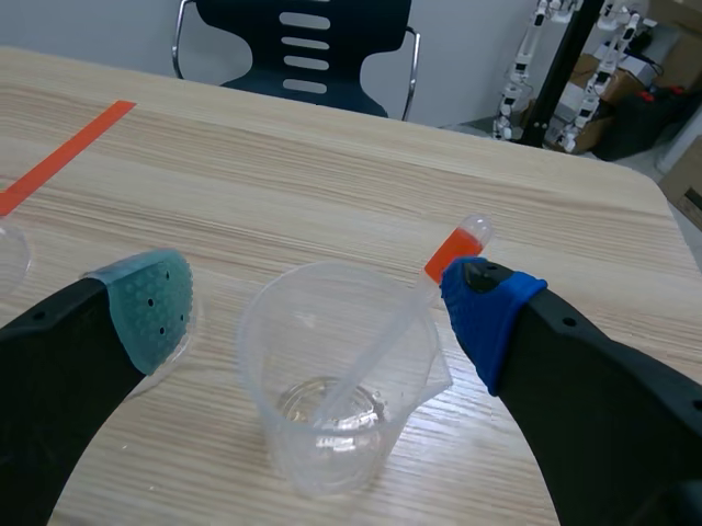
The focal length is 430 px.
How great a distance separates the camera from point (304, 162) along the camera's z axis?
0.387 m

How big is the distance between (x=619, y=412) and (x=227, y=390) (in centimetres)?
21.1

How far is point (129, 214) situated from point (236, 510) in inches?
8.96

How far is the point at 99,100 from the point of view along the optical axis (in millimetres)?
422

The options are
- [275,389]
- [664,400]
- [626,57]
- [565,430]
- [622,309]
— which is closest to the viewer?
[664,400]

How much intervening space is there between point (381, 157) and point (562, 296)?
20.0cm

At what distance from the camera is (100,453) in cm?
21.1

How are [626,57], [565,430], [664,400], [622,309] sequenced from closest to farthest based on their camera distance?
[664,400], [565,430], [622,309], [626,57]

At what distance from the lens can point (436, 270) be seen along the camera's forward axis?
0.159 meters

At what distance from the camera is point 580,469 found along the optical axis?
8.0 cm

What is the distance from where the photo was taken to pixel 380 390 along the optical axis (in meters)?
0.239

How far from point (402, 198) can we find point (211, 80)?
952 mm

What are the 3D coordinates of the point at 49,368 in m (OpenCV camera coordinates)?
(-0.058, 0.020, 0.079)

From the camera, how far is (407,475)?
221mm

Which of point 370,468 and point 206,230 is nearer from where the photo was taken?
point 370,468

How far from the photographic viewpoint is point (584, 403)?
0.257 feet

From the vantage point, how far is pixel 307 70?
1.047 m

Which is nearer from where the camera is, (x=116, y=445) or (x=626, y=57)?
(x=116, y=445)

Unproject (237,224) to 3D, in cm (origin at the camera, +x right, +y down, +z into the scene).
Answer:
(-9.2, -2.8, 32.8)

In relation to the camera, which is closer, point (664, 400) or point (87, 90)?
point (664, 400)

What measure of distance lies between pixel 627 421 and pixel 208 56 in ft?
3.940

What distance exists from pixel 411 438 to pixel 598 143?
186.7 centimetres

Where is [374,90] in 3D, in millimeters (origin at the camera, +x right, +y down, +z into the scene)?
(58, -597, 1498)
